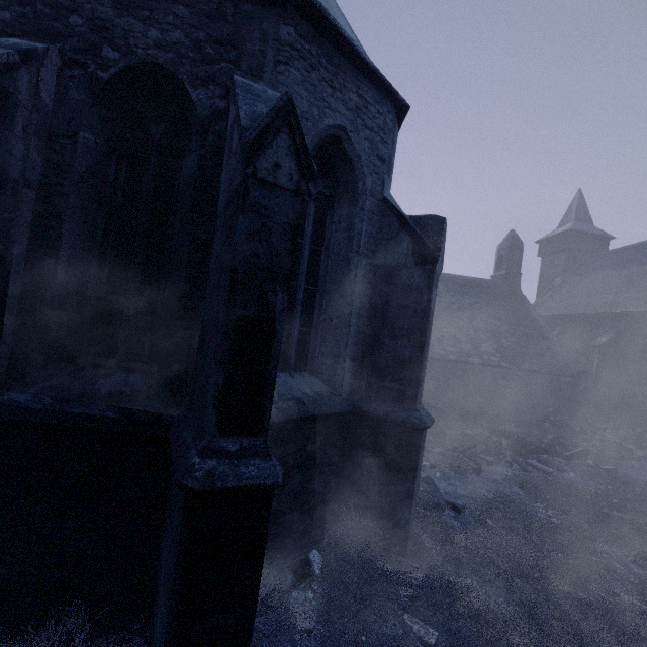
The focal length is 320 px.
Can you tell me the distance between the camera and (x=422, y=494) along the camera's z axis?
6559mm

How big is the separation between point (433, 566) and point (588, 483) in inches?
315

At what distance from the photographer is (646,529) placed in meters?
6.57

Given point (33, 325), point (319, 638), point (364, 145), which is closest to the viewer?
point (319, 638)

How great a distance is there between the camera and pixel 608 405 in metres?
20.8

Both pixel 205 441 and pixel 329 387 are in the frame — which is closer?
pixel 205 441

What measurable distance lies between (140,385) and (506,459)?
11.2 metres

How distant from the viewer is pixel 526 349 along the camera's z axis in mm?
19703

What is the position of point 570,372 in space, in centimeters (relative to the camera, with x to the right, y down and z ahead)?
(1424, 283, 1864)

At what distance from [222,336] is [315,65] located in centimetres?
396

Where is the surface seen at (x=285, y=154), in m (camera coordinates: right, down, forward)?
(-0.31, -1.38, 2.64)

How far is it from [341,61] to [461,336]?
58.6 ft

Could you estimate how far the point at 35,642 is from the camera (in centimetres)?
302

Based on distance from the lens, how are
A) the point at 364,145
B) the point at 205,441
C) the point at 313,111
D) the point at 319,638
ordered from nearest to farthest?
the point at 205,441, the point at 319,638, the point at 313,111, the point at 364,145

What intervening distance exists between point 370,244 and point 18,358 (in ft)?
15.7

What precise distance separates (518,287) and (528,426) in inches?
534

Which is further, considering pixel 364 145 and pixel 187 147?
pixel 364 145

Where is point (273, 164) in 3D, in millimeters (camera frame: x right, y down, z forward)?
(-403, -1281, 2604)

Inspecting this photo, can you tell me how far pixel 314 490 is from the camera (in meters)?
4.55

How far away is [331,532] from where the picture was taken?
4.82 meters

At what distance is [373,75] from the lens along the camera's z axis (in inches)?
194

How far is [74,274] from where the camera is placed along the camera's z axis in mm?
3805

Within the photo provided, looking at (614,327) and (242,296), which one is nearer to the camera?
(242,296)
